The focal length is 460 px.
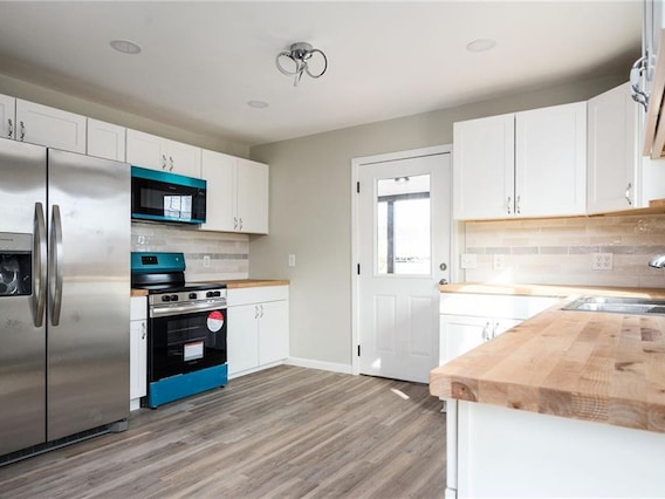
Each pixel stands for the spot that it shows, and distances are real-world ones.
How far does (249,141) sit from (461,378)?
445cm

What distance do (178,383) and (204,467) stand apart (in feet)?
3.81

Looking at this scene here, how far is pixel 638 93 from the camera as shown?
1.17m

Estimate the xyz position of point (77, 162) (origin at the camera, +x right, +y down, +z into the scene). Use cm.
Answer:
(-151, -52, 272)

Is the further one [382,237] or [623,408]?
[382,237]

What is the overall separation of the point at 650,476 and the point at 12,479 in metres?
2.75

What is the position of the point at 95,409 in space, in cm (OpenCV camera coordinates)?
(-144, 97, 278)

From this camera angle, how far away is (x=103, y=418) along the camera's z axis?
2818 millimetres

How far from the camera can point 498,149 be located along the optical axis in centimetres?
325

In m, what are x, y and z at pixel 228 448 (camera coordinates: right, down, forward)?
(-0.60, 1.15, 2.65)

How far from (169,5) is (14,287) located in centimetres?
169

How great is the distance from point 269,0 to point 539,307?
7.62 ft

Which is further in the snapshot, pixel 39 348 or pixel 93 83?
pixel 93 83

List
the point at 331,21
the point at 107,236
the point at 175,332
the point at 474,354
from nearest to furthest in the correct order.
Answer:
the point at 474,354 → the point at 331,21 → the point at 107,236 → the point at 175,332

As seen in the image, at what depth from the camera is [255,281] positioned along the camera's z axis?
4.46m

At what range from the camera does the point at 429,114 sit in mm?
3914

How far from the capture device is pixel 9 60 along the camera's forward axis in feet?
9.43

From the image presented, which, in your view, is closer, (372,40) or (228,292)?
(372,40)

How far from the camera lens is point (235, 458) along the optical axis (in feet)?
8.24

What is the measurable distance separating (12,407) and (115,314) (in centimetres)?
71

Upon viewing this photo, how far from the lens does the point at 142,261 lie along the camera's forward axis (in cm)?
367

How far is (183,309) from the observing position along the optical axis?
351 centimetres

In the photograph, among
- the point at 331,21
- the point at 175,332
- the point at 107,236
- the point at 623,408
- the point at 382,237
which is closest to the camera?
the point at 623,408
